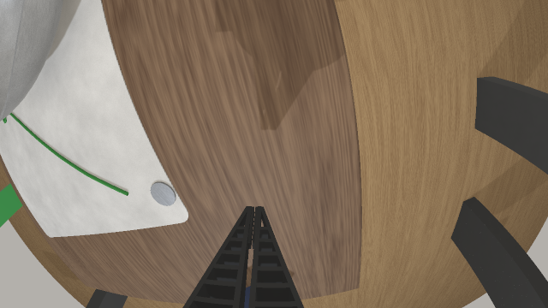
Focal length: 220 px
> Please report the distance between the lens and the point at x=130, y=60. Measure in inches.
around 5.2 inches
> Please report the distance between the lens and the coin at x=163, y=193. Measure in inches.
around 7.0 inches
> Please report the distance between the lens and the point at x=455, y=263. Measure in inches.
around 60.5 inches
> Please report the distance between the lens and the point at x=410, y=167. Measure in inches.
around 41.3 inches
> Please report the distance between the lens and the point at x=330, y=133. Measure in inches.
around 6.1 inches
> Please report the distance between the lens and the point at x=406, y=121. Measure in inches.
around 37.1 inches
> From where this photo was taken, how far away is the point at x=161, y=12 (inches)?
around 4.6 inches
